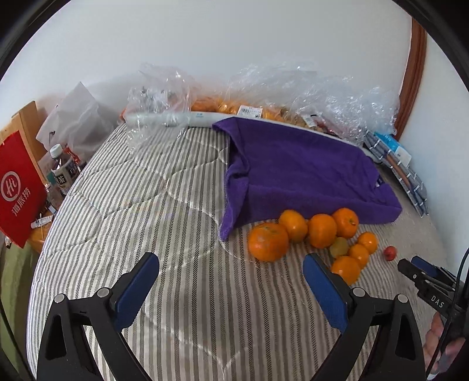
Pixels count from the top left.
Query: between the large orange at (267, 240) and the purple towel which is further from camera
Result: purple towel
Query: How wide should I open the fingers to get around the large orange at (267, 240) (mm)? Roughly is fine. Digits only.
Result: 41
